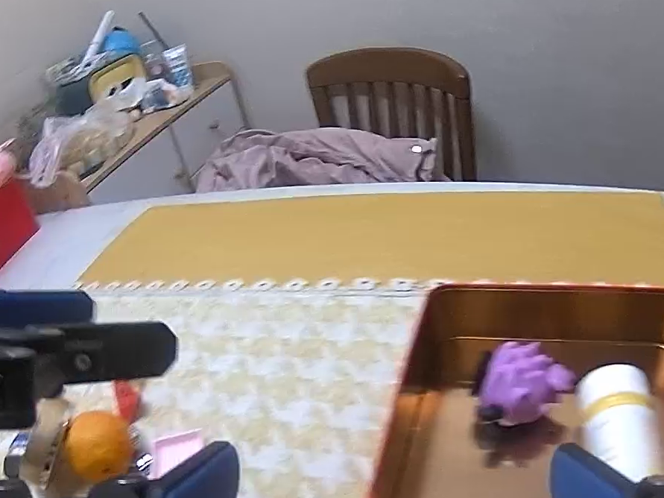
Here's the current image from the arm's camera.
So in this shot, is the orange at <100, 436> right or left of the purple toy?

left

Quick check: is the purple toy too wide for fingers that open to 2 centimetres?

Yes.

